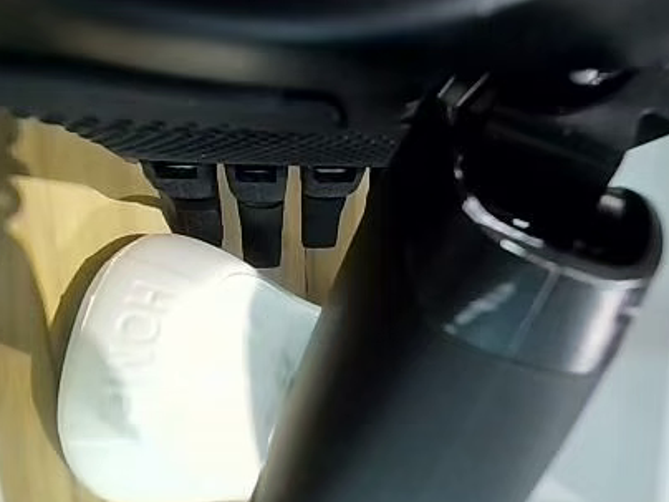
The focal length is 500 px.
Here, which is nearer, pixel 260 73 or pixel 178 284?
pixel 260 73

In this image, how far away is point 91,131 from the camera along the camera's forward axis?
6.8 cm

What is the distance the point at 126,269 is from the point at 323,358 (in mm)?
92

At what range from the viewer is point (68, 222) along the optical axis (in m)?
0.139

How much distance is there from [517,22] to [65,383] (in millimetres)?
139

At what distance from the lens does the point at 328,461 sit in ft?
0.216

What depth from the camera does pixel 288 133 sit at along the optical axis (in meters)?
0.067

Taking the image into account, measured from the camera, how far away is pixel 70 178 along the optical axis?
0.452 ft

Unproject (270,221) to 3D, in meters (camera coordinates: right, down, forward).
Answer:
(-0.018, -0.008, 0.142)

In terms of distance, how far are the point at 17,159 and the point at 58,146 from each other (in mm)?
12

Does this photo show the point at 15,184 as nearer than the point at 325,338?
No

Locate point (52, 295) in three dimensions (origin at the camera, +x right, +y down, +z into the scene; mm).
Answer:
(-77, 12, 136)

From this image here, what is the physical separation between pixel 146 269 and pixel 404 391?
0.333 feet

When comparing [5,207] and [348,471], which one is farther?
[5,207]

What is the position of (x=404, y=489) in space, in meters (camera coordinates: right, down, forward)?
(0.009, 0.030, 0.062)

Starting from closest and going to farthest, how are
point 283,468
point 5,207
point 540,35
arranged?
point 540,35 < point 283,468 < point 5,207

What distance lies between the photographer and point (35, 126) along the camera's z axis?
0.128 m

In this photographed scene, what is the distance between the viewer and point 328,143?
2.85 inches

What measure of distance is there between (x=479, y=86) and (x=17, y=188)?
119mm

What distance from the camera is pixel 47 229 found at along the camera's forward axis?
0.133 m

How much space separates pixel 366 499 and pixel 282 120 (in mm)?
50

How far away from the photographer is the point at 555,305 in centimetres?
5.1

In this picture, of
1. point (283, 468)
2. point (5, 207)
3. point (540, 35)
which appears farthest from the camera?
point (5, 207)
